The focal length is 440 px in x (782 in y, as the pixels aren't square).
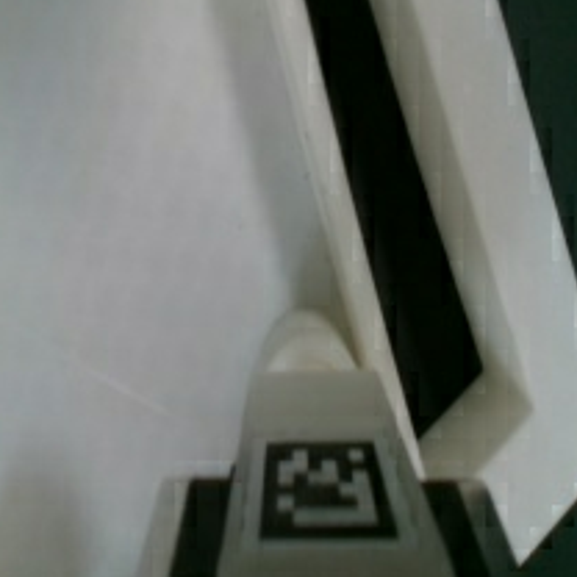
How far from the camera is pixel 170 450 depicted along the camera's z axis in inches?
5.66

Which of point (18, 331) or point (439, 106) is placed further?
point (18, 331)

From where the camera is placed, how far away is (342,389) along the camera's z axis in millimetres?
85

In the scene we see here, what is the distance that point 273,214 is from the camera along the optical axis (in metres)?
0.141

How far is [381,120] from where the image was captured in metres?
0.143

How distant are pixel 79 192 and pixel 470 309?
127 mm

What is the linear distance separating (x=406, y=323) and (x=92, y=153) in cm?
10.6

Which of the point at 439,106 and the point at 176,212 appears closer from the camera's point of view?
the point at 439,106

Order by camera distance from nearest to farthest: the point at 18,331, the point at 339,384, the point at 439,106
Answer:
1. the point at 339,384
2. the point at 439,106
3. the point at 18,331

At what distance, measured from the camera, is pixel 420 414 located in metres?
0.150

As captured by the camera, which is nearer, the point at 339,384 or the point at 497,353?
the point at 339,384

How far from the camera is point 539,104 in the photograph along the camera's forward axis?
0.146 meters

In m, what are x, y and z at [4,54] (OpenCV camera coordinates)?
(-0.087, -0.040, 0.134)

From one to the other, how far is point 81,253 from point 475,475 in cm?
12.4

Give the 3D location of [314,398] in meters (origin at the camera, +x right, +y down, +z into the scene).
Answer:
(0.005, 0.012, 0.084)

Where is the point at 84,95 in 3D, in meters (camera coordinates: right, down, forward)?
(-0.063, -0.034, 0.136)

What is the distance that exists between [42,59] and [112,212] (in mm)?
33

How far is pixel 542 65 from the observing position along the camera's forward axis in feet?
0.477

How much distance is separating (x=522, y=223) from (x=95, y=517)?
5.48 inches

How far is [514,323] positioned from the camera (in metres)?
0.122

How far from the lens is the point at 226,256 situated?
141mm

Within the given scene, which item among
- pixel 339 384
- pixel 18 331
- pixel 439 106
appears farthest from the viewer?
pixel 18 331

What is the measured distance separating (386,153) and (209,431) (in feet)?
0.255
